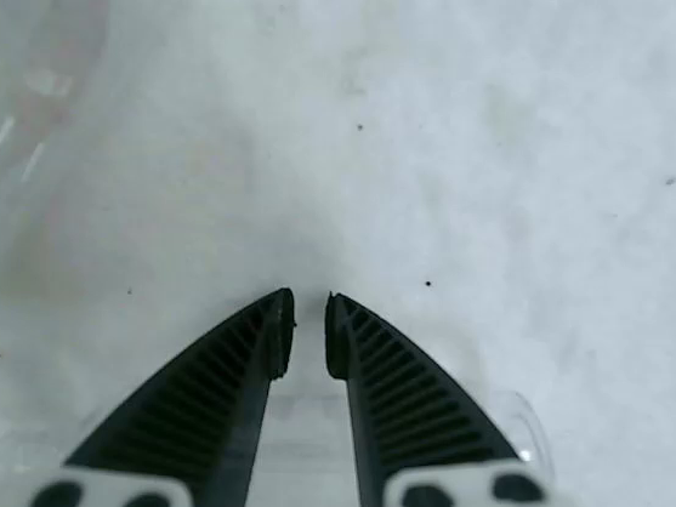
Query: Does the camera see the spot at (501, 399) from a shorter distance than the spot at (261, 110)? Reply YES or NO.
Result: NO.
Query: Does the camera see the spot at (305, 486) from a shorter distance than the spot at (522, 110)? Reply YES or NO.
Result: NO.
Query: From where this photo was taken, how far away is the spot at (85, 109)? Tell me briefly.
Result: Somewhere near 5.3 inches.
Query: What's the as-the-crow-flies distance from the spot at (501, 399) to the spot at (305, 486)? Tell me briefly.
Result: About 2.6 inches apart.
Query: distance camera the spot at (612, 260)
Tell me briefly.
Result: I'd say 5.9 inches.
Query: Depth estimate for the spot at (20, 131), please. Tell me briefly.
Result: That's 5.3 inches.
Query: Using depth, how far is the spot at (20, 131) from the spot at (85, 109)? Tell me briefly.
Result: My estimate is 0.7 inches.
